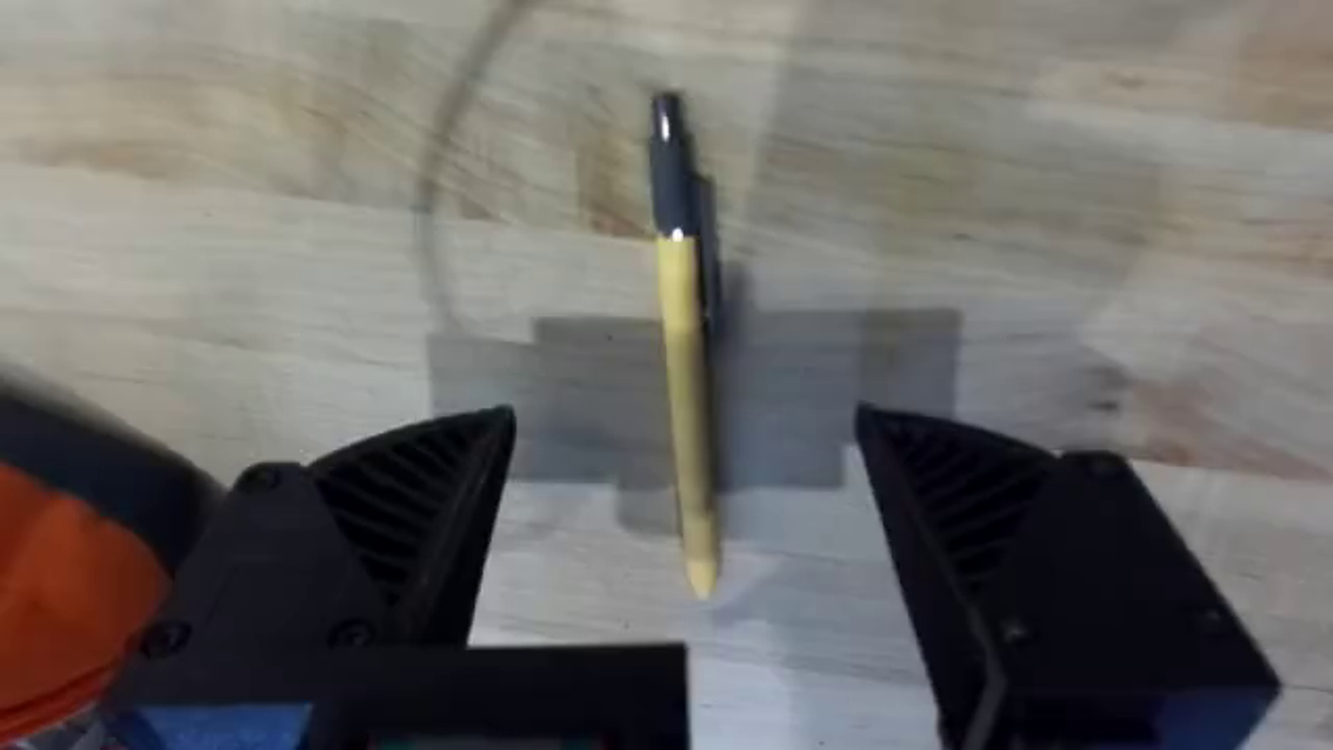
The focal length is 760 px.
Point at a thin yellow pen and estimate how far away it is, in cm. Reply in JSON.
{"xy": [682, 342], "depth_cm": 20.0}
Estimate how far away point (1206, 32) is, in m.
0.172
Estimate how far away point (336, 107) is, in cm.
19.2
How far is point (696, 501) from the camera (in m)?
0.217
